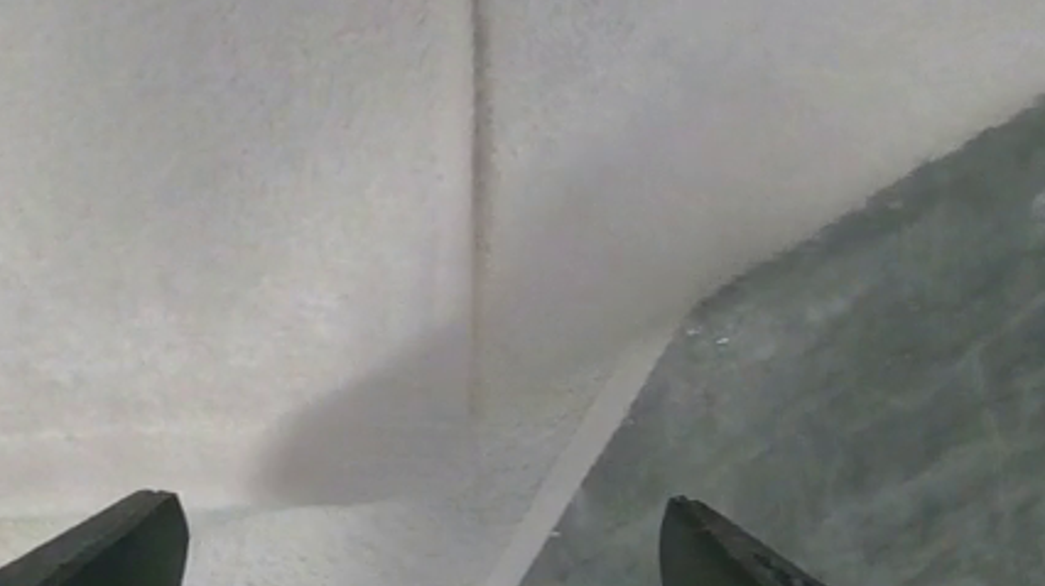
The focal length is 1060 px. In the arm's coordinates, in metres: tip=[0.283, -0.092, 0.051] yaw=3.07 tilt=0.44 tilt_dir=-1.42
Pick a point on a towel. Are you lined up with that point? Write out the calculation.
Towel: at (150, 236)
Going straight down, the gripper lands at: (459, 370)
Offset right in the picture ≈ -0.054 m
Offset up in the picture ≈ 0.024 m
Picture right, in the arm's axes = (cos(yaw), sin(yaw)) = (cos(3.07), sin(3.07)) = (-0.997, 0.072)
Picture up, in the arm's axes = (-sin(yaw), cos(yaw)) = (-0.072, -0.997)
Move = offset right × picture right + offset up × picture up = -0.054 × (-0.997, 0.072) + 0.024 × (-0.072, -0.997) = (0.052, -0.028) m
Target = tip + move = (0.283, -0.092) + (0.052, -0.028) = (0.335, -0.120) m
Distance to move = √(0.052² + (-0.028)²) = 0.059 m
Lined up (within 0.02 m)? 0.059 ≥ 0.02, so no
